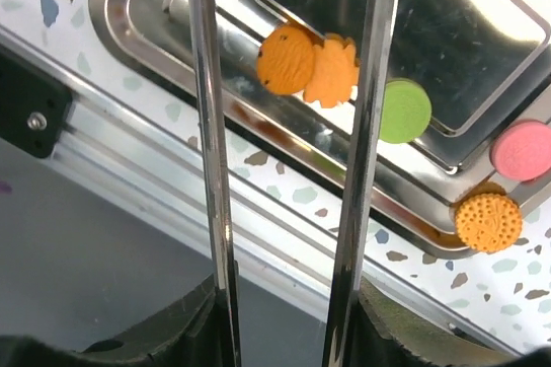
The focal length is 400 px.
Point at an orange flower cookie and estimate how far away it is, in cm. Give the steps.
Position in the image: (488, 218)
Endpoints: (488, 194), (488, 251)
Apparent span = 251 − 194 = 57 px
Real span ≈ 4.7 cm
Depth = focal length × real span ÷ apparent span = 400 × 4.7 ÷ 57 = 33.0 cm
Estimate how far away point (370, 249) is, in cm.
35.9
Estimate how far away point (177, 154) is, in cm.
32.3
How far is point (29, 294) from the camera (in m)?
0.428
